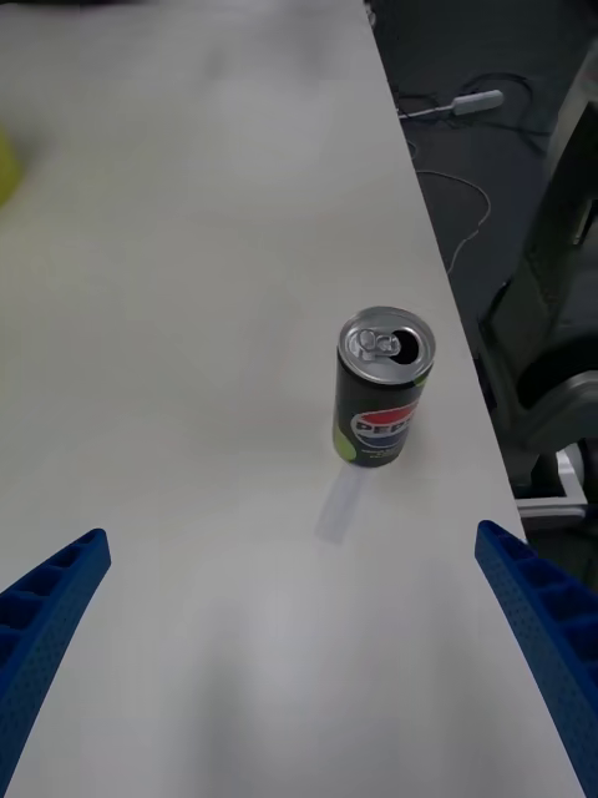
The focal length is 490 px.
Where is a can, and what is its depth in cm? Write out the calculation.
Pixel: (380, 367)
Edge pixels: (337, 385), (423, 389)
Size in pixels = √((423 − 337)² + (389 − 385)²) = 86 px
Physical size ≈ 4.7 cm
Depth = focal length × physical size ÷ size in pixels = 490 × 4.7 ÷ 86 = 26.8 cm
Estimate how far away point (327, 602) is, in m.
0.288
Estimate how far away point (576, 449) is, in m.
0.793
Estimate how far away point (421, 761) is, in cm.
24.5
